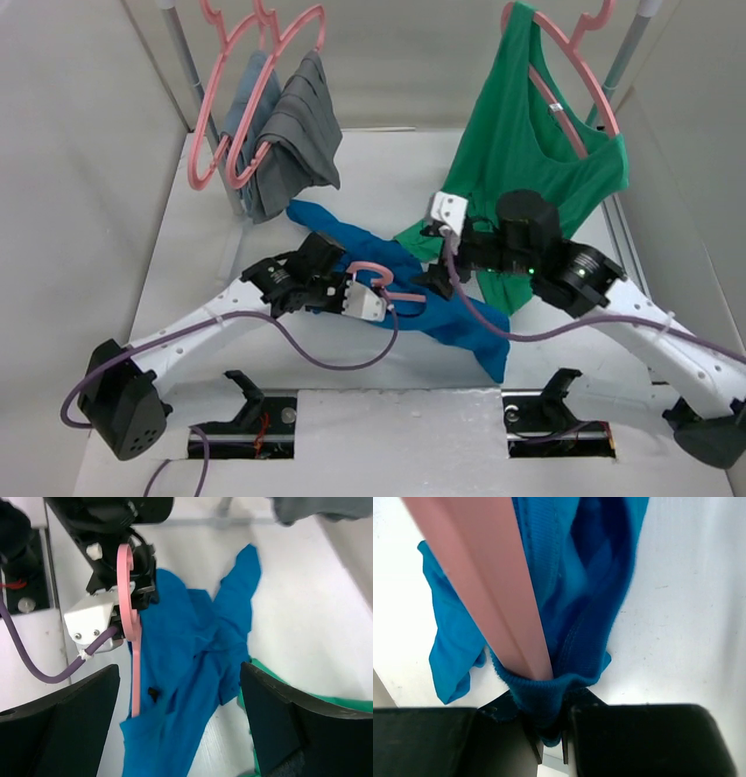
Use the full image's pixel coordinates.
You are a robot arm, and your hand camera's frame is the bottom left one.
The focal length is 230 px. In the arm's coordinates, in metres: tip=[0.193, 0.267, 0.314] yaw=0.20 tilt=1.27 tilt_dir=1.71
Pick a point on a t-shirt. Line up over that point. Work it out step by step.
T-shirt: at (194, 643)
Where the gripper would land: (156, 709)
Gap right in the image ≈ 0.058 m
Gap up in the image ≈ 0.107 m
Image right, in the arm's axes = (cos(yaw), sin(yaw)) = (cos(0.20), sin(0.20)) = (0.980, 0.199)
Image up, in the arm's axes = (-sin(yaw), cos(yaw)) = (-0.199, 0.980)
Move = gap right × image right + gap up × image up = 0.058 × (0.980, 0.199) + 0.107 × (-0.199, 0.980) = (0.036, 0.116) m
New position = tip + move = (0.193, 0.267) + (0.036, 0.116) = (0.229, 0.383) m
Distance to move = √(0.036² + 0.116²) = 0.121 m
Already lined up (within 0.02 m)? 0.121 ≥ 0.02, so no
